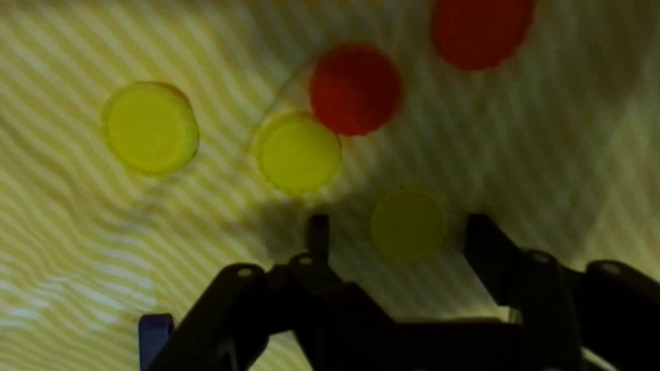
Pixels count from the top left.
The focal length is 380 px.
What width must the gripper clear to close on the yellow chip at (x=152, y=133)? 0.032 m
Range to the yellow chip at (x=152, y=133)? 0.132 m
